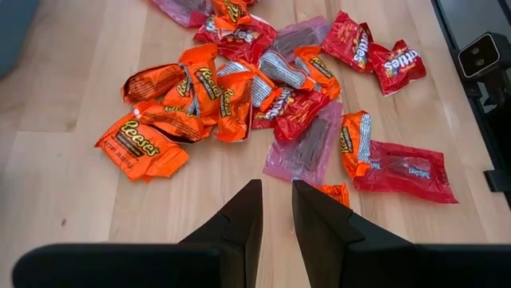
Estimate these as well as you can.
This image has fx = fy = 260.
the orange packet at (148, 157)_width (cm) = 4.6
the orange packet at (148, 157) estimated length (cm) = 6.9
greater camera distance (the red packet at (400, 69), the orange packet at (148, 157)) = red packet
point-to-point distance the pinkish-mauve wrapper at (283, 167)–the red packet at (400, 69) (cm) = 20.1
